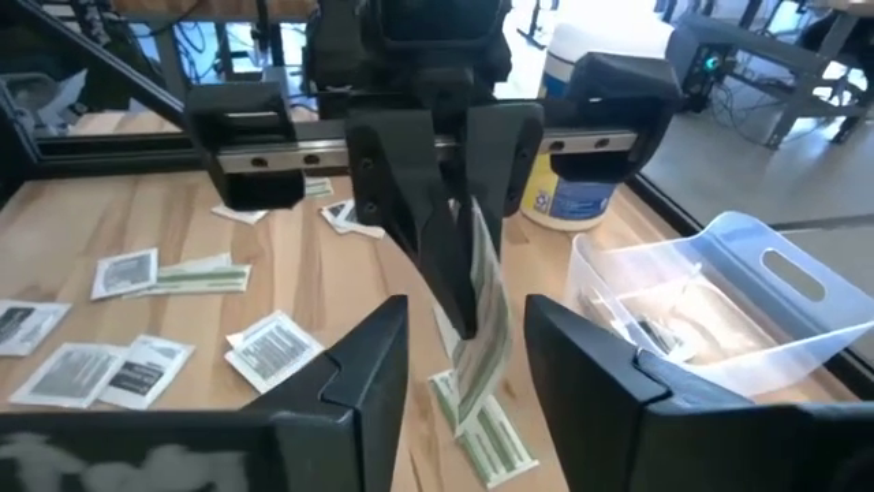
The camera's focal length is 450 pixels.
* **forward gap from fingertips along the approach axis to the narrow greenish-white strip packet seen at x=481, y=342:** 20 mm
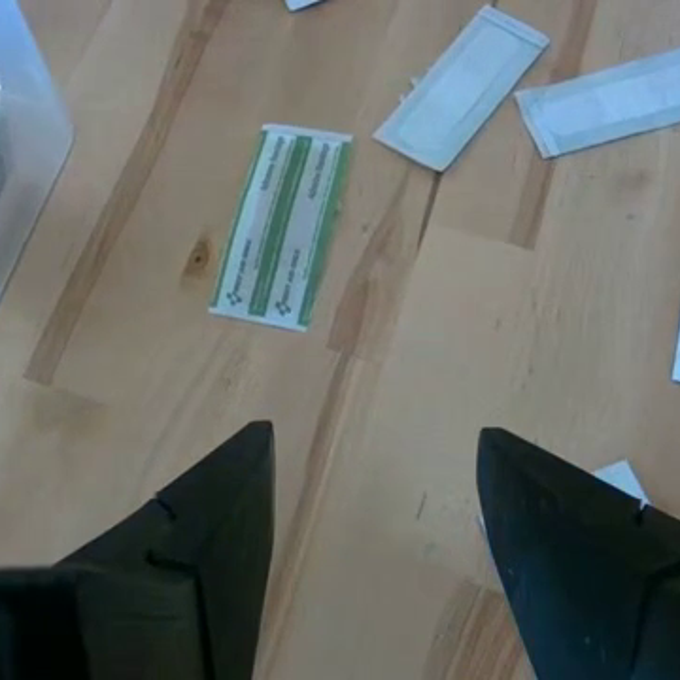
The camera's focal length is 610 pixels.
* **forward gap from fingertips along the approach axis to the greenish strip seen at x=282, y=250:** 149 mm
